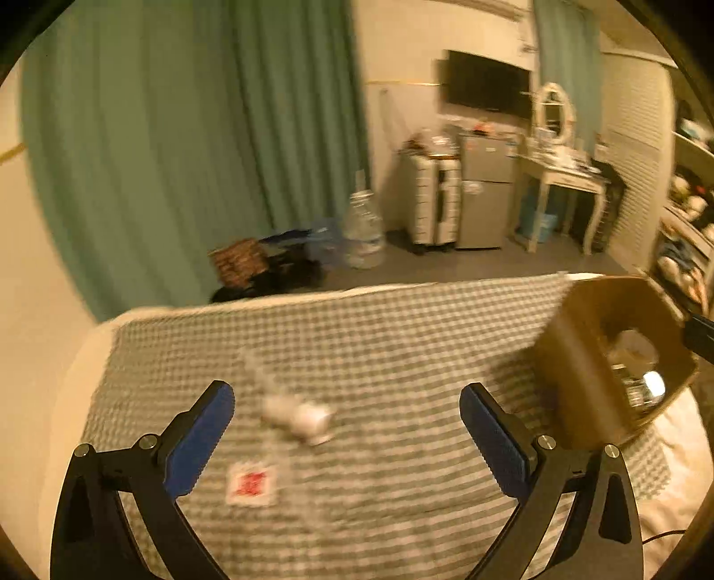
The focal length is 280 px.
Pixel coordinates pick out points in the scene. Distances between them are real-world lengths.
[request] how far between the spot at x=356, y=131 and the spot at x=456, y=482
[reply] I'd say 193.3cm.
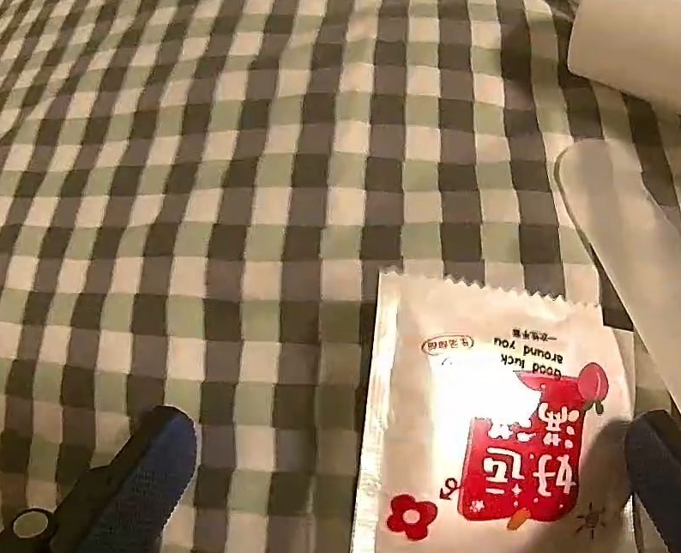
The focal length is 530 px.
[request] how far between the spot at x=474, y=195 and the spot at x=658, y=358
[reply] I'd say 5.9cm.
